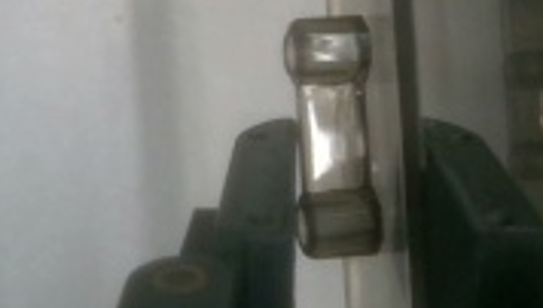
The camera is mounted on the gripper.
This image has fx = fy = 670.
(1) Has the spot at pixel (471,22) got more than 12 cm of space between it and the camera?
[A] Yes
[B] No
Solution: A
(2) Report the depth value at the spot at pixel (32,160).
[A] 16.8 cm
[B] 9.8 cm
Solution: A
(3) Q: distance between the spot at pixel (471,22) and the spot at pixel (425,291)?
[A] 7.6 cm
[B] 4.7 cm
[C] 2.8 cm
[D] 12.5 cm
Solution: D
(4) Give me the direct distance from the spot at pixel (407,266) to the spot at pixel (266,236).
Solution: 2.2 cm
(5) I want the one farther from the camera, the spot at pixel (474,74) or the spot at pixel (425,291).
[A] the spot at pixel (474,74)
[B] the spot at pixel (425,291)
Solution: A
